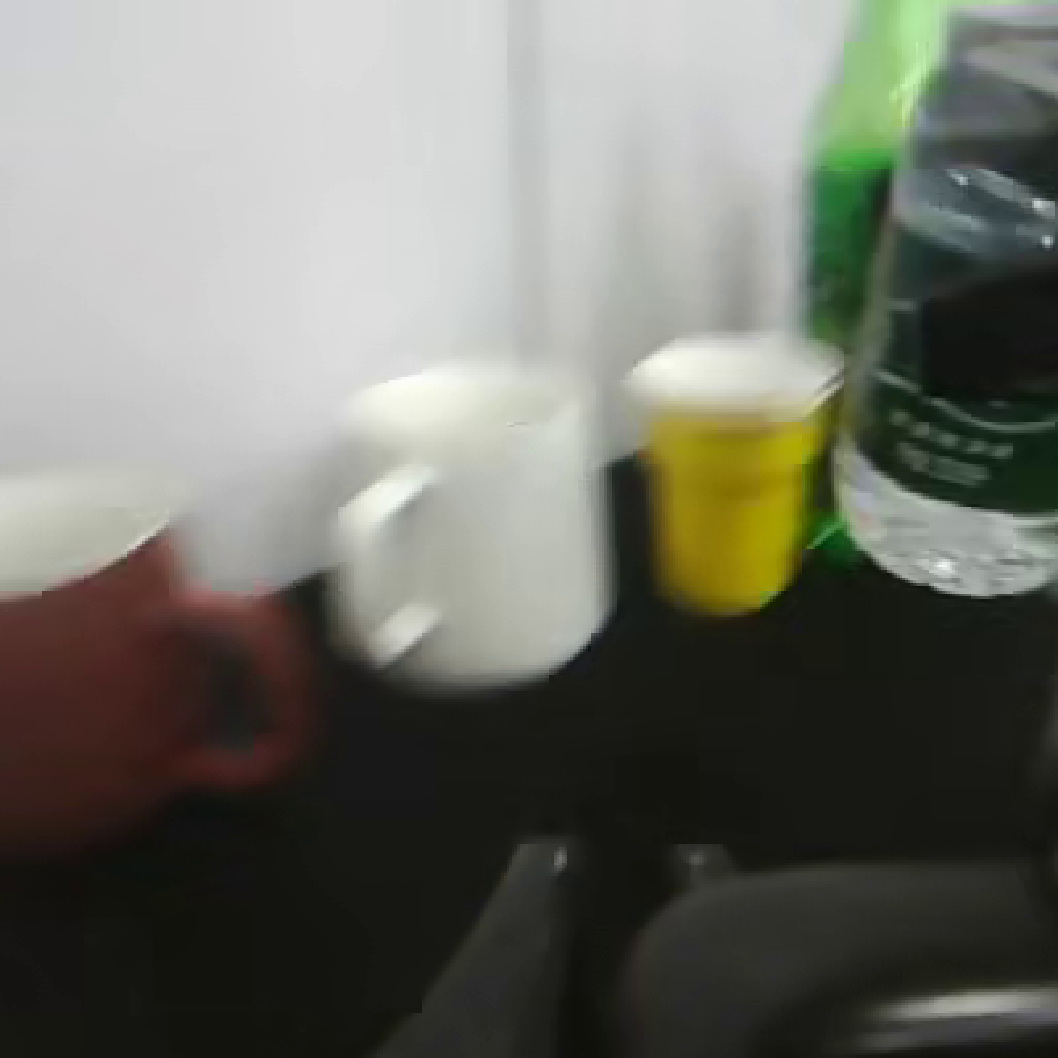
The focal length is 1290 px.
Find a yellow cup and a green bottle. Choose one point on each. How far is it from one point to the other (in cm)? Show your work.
Yellow cup: pixel (737, 473), depth ≈ 47.1 cm
Green bottle: pixel (869, 159), depth ≈ 47.6 cm
Gap across the image ≈ 12.5 cm
Depth gap = 47.6 − 47.1 = 0.5 cm
Total distance = √(gap across the image² + depth gap²) = √(12.5² + 0.5²) = 12.5 cm
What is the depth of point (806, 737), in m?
0.403
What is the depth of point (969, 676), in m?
0.439
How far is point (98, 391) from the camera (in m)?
0.443
